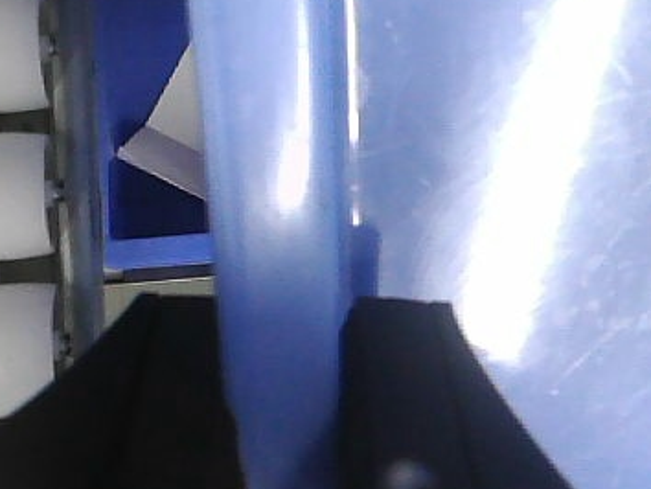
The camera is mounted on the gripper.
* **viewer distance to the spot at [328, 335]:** 10.1 centimetres.
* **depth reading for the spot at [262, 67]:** 9.2 centimetres.
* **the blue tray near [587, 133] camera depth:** 14.6 centimetres.
